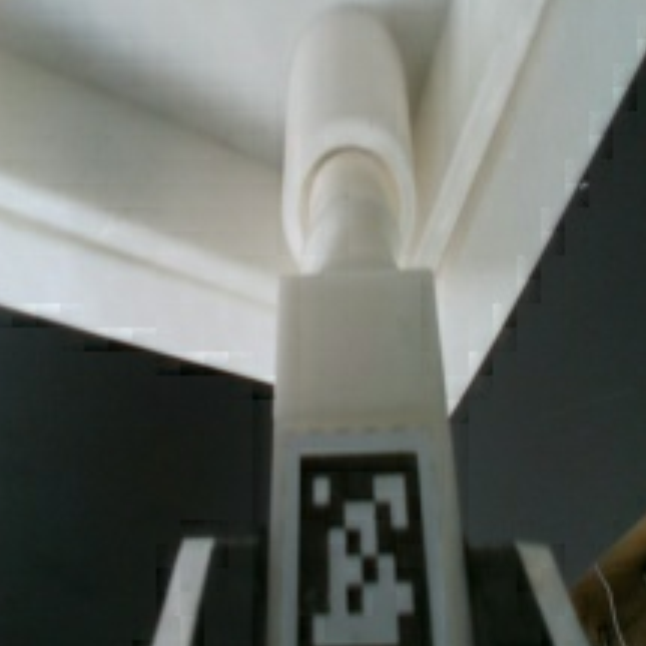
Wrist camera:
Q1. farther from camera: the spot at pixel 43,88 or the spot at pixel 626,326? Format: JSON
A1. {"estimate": "spot at pixel 626,326"}

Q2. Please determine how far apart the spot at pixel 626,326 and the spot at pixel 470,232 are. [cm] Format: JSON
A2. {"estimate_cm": 9.7}

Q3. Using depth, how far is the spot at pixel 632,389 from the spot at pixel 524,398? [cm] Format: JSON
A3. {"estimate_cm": 4.4}

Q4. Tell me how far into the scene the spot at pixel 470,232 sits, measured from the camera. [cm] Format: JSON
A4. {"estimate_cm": 12.1}

